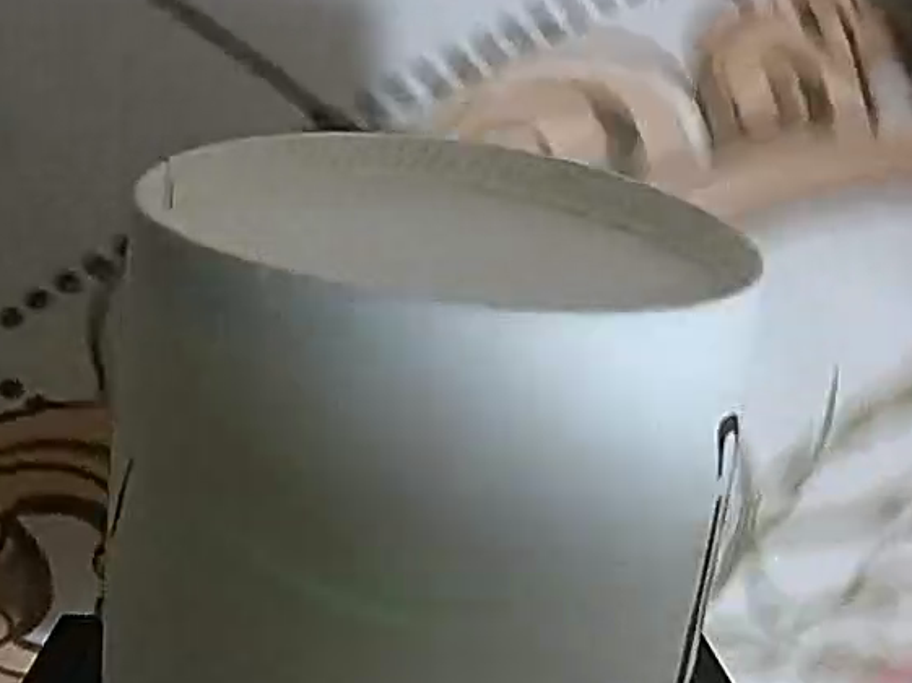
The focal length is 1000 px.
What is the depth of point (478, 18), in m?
0.12
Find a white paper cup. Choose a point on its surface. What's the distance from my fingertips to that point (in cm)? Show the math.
Where the fingertips would meet: at (379, 652), depth ≈ 12.9 cm
White paper cup: at (429, 449), depth ≈ 6.6 cm
Forward = object depth - fingertip depth = 6.6 - 12.9 = -6.3 cm
Right of the fingertips ≈ 0.3 cm
Down from the fingertips ≈ -3.2 cm
Total distance = sqrt(forward^2 + right^2 + down^2) = sqrt((-6.3)^2 + 0.3^2 + (-3.2)^2) = 7.1 cm
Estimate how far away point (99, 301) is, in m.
0.12
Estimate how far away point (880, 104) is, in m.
0.14
